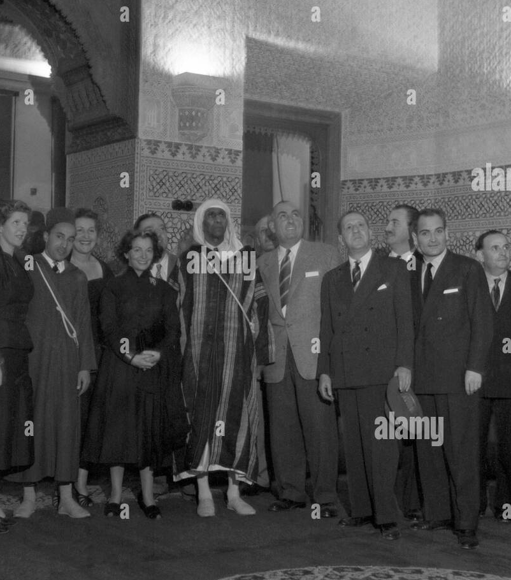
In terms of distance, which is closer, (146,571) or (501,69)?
(146,571)

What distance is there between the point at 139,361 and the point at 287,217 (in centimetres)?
114

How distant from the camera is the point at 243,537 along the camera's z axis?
454 centimetres

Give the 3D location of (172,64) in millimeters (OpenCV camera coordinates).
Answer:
(-553, -1509, 6712)

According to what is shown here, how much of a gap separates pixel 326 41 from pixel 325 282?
2.98 meters

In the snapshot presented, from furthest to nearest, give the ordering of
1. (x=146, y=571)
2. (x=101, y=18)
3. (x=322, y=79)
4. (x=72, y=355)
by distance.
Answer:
(x=322, y=79) > (x=101, y=18) > (x=72, y=355) > (x=146, y=571)

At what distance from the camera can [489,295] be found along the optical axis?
475 centimetres

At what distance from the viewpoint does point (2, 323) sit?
4.54m

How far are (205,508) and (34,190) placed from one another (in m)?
4.82

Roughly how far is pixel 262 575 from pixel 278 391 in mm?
1636

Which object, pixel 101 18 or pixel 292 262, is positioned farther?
pixel 101 18

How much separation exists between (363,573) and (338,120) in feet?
16.9

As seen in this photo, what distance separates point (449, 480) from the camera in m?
4.71

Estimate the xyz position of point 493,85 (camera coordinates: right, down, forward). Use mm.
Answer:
(1797, -1548, 7657)

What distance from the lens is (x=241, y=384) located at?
5.19 m

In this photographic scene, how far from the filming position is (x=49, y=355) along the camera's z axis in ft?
16.1

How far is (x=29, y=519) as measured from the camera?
4.79 meters

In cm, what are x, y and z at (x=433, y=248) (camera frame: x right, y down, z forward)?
(85, -20, 481)

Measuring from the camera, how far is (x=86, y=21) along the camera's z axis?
6.53m

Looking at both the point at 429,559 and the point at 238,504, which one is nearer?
the point at 429,559

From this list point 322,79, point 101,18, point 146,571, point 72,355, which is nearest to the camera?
point 146,571

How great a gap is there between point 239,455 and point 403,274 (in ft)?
4.13

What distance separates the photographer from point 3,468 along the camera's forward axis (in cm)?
452
